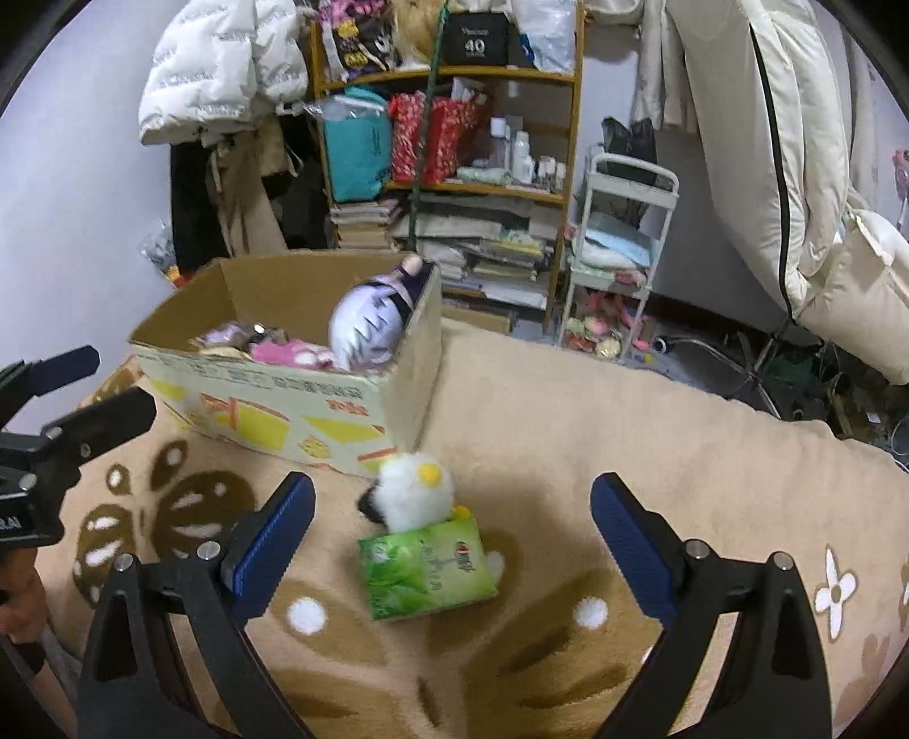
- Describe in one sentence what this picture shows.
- A gripper's open jaws face a small fluffy toy and a green packet on a tan patterned blanket, with an open cardboard box of toys, a shelf, a small cart and hanging coats behind.
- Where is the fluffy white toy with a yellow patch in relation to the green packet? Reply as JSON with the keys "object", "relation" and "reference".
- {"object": "fluffy white toy", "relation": "on", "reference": "green packet"}
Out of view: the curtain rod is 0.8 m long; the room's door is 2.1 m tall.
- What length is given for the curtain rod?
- The curtain rod is 0.8 m long.
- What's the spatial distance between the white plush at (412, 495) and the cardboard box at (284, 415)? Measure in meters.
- 0.097 m.
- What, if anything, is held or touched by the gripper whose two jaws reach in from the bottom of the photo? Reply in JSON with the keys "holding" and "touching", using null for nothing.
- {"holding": null, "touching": null}
